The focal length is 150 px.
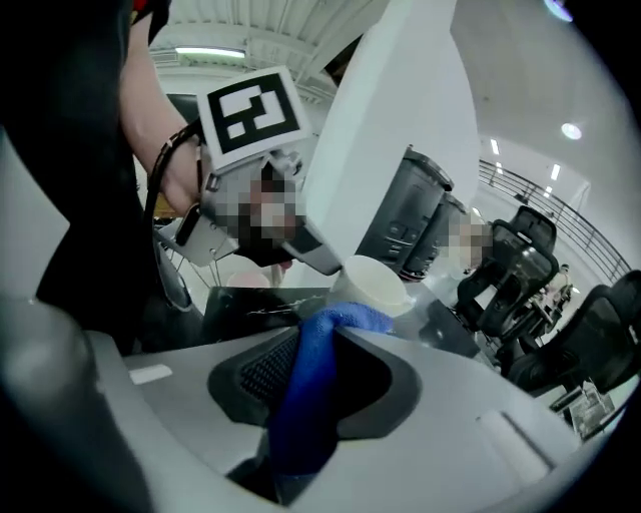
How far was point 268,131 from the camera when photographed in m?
0.07

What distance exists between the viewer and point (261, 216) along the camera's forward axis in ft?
0.35

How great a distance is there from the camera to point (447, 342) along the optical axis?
0.707 feet

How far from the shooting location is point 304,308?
7.72 inches

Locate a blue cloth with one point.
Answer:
(299, 392)

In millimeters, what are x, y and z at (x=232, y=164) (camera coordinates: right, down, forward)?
(-53, -54, 76)

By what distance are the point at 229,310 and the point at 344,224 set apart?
545 mm

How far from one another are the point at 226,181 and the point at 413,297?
383 mm

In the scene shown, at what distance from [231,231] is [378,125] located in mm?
583

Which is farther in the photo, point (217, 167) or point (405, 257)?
point (405, 257)

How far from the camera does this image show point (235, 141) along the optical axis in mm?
71

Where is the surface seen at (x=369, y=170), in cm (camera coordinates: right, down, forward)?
(18.1, -31.0, 50.5)

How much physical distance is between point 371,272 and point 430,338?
0.20 meters

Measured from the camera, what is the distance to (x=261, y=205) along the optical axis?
101mm

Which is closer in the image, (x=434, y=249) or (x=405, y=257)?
(x=405, y=257)

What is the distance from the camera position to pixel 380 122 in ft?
1.31

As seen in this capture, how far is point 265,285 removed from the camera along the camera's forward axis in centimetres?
100.1

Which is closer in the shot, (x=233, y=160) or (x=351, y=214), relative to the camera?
(x=233, y=160)
